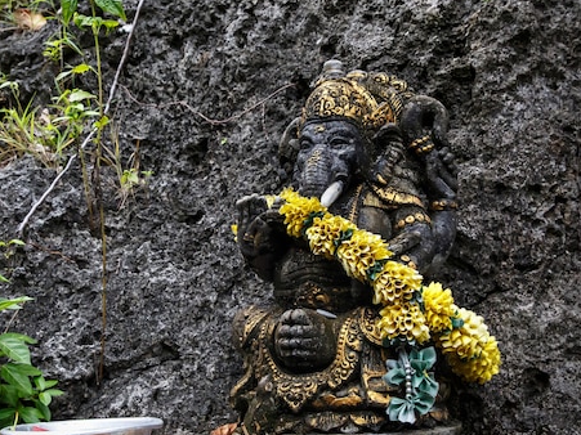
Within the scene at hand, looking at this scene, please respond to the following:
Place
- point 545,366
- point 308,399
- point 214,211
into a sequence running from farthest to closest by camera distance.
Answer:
point 214,211, point 545,366, point 308,399

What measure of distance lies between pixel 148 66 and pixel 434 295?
7.19ft

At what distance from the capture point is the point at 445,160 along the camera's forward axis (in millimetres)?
2778

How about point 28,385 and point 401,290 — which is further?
point 28,385

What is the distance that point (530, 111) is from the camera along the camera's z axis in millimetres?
3021

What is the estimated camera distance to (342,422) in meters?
2.31

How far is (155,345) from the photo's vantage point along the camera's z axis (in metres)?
3.23

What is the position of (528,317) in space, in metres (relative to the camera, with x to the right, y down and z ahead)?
(0.89, 0.37, 2.84)

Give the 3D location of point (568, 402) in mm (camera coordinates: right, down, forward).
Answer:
(998, 665, 2736)

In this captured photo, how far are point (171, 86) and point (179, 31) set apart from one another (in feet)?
1.05

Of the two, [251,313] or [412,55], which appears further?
[412,55]

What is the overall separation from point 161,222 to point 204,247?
275mm

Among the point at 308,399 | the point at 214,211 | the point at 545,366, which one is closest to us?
the point at 308,399

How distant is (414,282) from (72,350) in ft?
5.22

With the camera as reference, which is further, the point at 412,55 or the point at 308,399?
the point at 412,55

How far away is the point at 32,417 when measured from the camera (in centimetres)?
287

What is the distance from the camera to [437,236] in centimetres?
266

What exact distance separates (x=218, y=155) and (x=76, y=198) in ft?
2.32

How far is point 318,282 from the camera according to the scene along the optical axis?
258cm

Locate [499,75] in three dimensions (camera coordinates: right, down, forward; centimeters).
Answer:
(84, -57, 308)

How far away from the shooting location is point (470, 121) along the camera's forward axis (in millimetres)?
3091

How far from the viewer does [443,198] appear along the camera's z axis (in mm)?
2749

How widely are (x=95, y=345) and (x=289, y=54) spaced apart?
164cm
